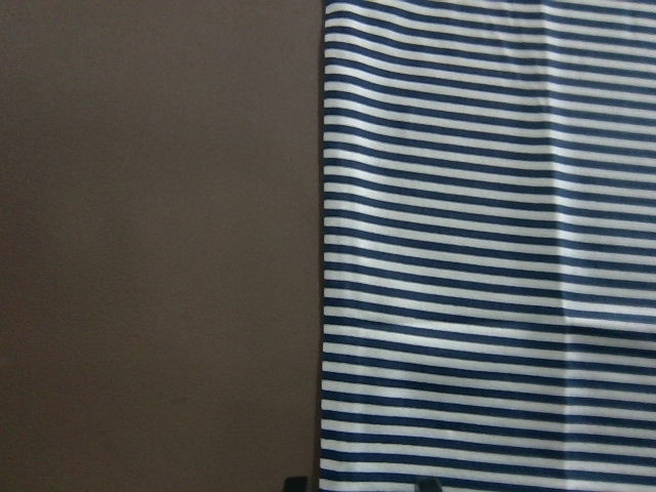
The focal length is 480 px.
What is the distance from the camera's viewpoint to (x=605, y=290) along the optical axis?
17.5 centimetres

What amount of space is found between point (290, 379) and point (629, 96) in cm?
16.9

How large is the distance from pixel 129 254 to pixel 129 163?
0.034 meters

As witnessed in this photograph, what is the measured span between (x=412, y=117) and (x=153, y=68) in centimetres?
10.1

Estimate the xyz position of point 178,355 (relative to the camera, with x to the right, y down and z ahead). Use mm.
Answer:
(-53, 38, 170)

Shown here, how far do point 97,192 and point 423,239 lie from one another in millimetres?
122

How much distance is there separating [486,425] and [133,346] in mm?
128

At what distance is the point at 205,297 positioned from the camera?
172mm

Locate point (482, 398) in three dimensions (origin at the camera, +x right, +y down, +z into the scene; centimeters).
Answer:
(5.5, 5.3, 16.9)

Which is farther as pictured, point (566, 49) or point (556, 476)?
point (566, 49)

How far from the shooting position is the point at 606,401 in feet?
0.559

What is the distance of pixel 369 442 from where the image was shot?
0.166 m

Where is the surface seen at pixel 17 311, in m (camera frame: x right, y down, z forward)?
(-0.111, 0.022, 0.171)

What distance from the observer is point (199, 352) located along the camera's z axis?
0.170m

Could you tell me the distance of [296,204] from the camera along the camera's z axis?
0.178m

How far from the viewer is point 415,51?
0.614ft

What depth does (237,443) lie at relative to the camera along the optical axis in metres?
0.167

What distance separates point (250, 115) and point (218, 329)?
8.1 cm

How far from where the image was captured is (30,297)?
171 millimetres
